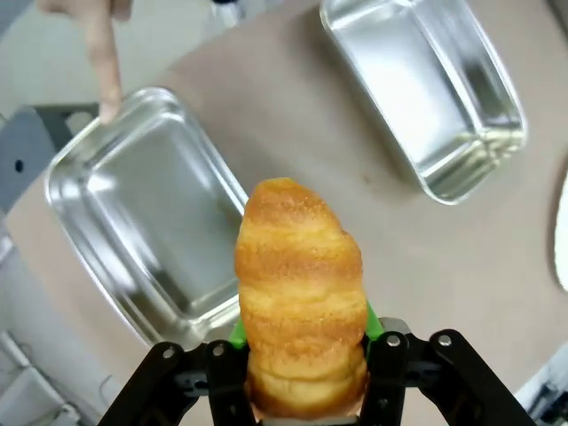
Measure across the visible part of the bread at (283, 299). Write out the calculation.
True size ~ 4.3 cm
Edges: (240, 303), (363, 292)
Apparent size = sqrt((363 - 240)**2 + (303 - 292)**2) = 123 px
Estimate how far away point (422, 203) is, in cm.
27.9
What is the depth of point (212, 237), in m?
0.262
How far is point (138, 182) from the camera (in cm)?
24.7
